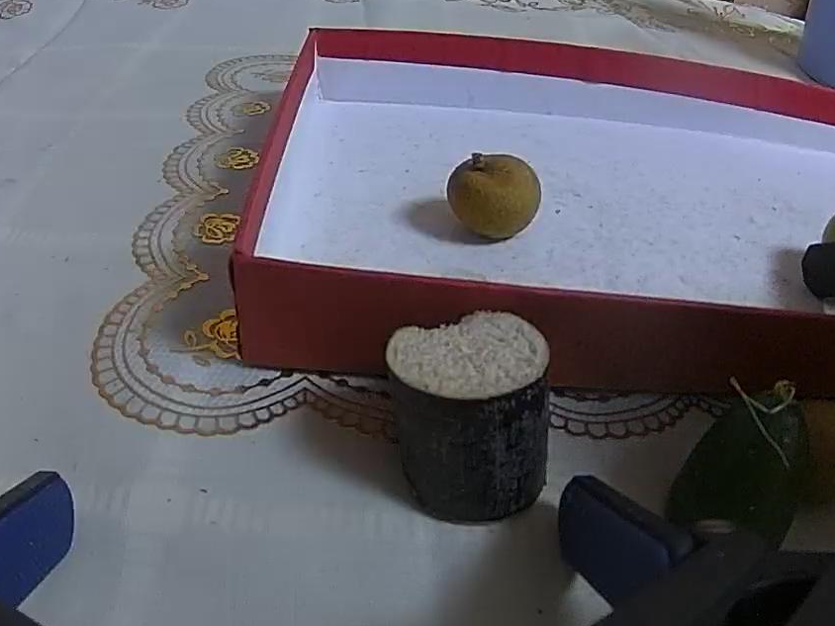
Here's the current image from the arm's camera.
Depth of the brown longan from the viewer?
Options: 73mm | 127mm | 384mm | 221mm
221mm
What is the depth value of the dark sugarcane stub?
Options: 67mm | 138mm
138mm
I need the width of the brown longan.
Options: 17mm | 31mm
31mm
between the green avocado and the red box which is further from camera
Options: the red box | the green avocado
the red box
